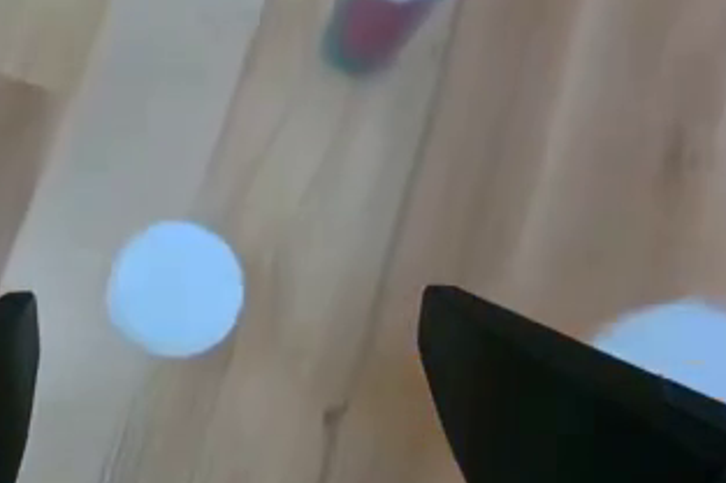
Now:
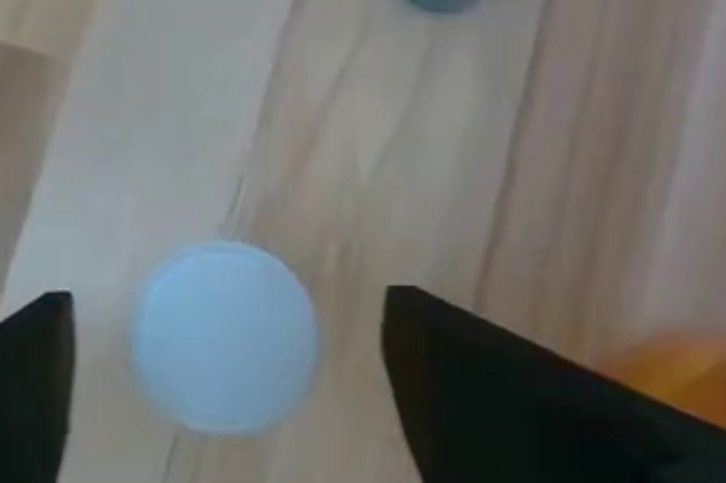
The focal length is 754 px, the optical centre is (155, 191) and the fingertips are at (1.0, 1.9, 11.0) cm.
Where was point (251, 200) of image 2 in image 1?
[206, 209]
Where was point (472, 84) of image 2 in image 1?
[380, 131]
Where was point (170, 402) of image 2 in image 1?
[139, 329]
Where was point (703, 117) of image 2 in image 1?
[554, 163]
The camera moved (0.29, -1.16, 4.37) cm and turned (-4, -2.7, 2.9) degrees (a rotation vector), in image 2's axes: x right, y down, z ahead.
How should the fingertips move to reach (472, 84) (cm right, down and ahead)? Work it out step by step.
Same point in image 1: (380, 131)
Lens distortion: small
Without the rotation = (380, 131) rotated by (4, 2.7, -2.9) degrees = (417, 64)
Disparity in x = 417 - 472 = -55 px
Pixels from centre = 417 - 155 = 262 px
Depth = (focal length * move right - pixels from centre * move ahead) / disparity = (754 * 0.29 - 262 * 4.37) / (-55) = (218.66 - 1144.94) / (-55) = -926.28 / (-55) = 16.8 cm
Right of the camera = (x - centre x) * depth / focal length = (472 - 155) * 16.8 / 754 = 7.1 cm
Down from the camera = (y - centre y) * depth / focal length = (84 - 191) * 16.8 / 754 = -2.4 cm
From the fingertips = (right, down, depth) - fingertips = (7.1, -2.4, 16.8) - (1.0, 1.9, 11.0) = (6.1, -4.3, 5.8) cm
Is that point where the fingertips would close? no
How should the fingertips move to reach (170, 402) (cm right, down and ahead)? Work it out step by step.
Same point in image 1: (139, 329)
Lens distortion: small
Without the rotation = (139, 329) rotated by (4, 2.7, -2.9) degrees = (180, 275)
Disparity in y = 275 - 402 = -127 px
Pixels from centre = 275 - 191 = 84 px
Depth = (focal length * move down - pixels from centre * move ahead) / disparity = (754 * (-1.16) - 84 * 4.37) / (-127) = (-874.64 - 367.08) / (-127) = -1241.72 / (-127) = 9.8 cm
Right of the camera = (x - centre x) * depth / focal length = (170 - 155) * 9.8 / 754 = 0.2 cm
Down from the camera = (y - centre y) * depth / focal length = (402 - 191) * 9.8 / 754 = 2.7 cm
From the fingertips = (right, down, depth) - fingertips = (0.2, 2.7, 9.8) - (1.0, 1.9, 11.0) = (-0.8, 0.8, -1.2) cm
Is that point where the fingertips would close? yes
